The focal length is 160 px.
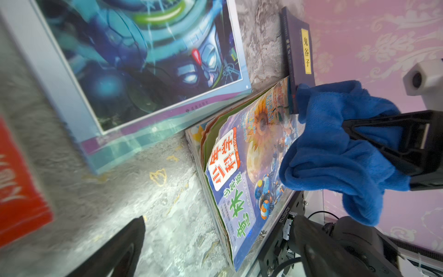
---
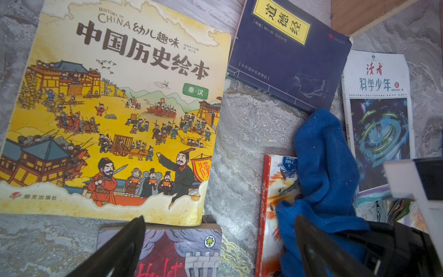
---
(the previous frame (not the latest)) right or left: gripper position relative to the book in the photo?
Right.

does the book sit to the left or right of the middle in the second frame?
Right.

